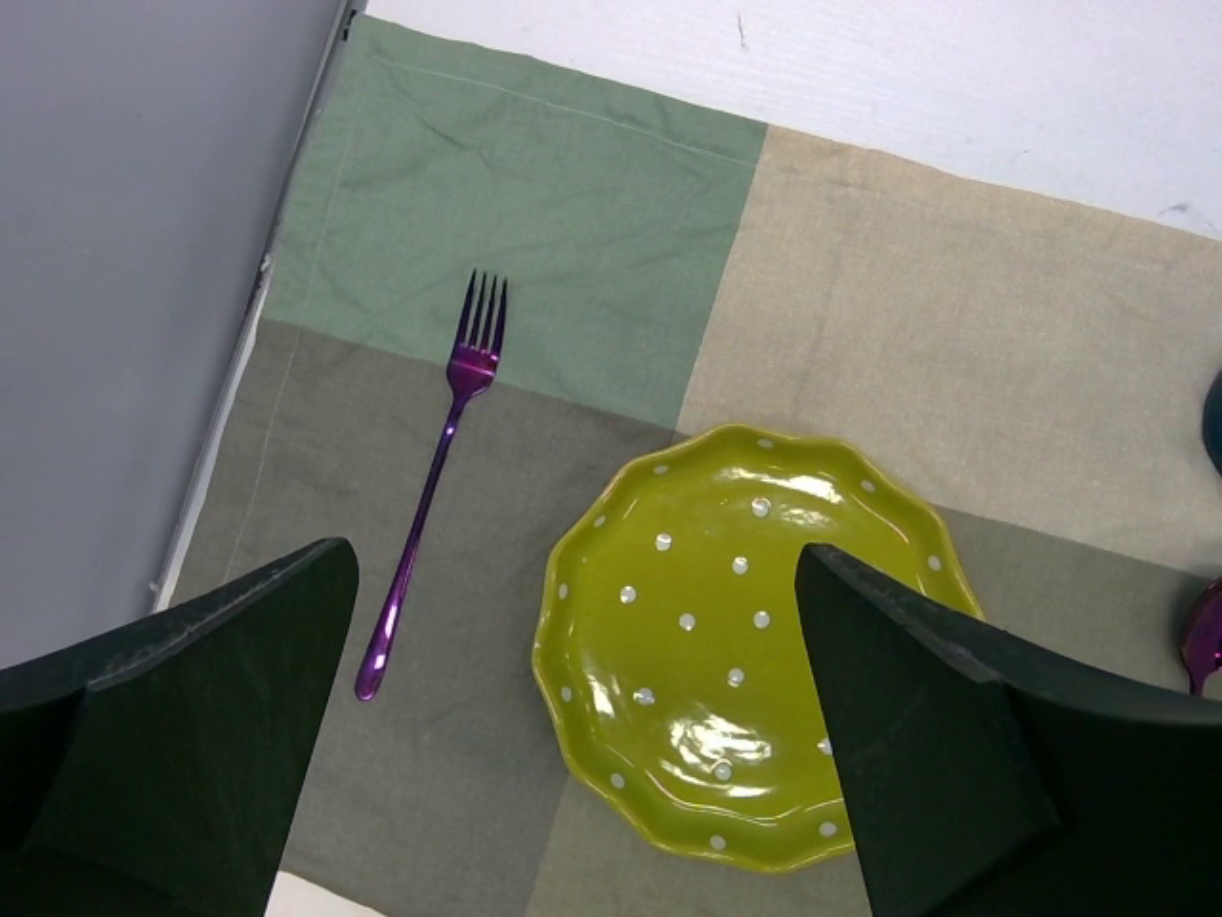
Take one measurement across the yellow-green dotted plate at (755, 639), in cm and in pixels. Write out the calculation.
Actual size ≈ 19.0 cm
Opposite edges: (632, 823), (844, 445)
Apparent size = √((844 − 632)² + (823 − 445)²) = 433 px
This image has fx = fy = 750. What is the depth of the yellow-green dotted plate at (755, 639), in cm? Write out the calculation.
Distance = focal length × actual size / apparent size = 750 × 19.0 / 433 = 32.9 cm
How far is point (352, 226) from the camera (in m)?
0.37
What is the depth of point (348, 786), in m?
0.35
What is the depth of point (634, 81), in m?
0.37
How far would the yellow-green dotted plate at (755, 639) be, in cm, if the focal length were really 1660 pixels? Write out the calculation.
Distance = focal length × actual size / apparent size = 1660 × 19.0 / 433 = 72.8 cm
